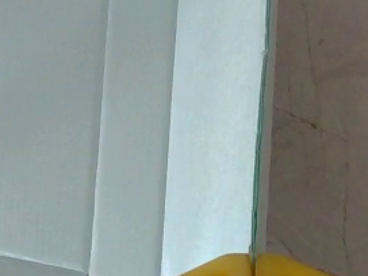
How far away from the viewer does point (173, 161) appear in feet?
0.73

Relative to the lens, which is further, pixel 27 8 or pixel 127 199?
pixel 27 8

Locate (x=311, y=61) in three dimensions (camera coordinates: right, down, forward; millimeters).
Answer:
(49, -29, 197)

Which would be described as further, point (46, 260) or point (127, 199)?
point (46, 260)

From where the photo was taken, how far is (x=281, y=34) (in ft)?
0.67

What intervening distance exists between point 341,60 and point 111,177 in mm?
115

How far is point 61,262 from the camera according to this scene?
26.1 cm

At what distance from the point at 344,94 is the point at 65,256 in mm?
150

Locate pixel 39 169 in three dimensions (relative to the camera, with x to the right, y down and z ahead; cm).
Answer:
(-6.9, 1.5, 26.8)

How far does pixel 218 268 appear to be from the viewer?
0.09 meters

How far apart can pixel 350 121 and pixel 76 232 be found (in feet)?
0.45

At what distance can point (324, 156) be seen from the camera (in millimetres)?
196

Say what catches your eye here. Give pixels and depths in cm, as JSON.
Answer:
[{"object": "flat blank", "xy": [23, 110], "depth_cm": 27.4}]

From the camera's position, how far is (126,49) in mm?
242

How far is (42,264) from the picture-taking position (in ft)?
0.88

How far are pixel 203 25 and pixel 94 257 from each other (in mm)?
121

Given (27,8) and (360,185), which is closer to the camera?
(360,185)

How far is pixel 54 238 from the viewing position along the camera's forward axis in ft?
0.86
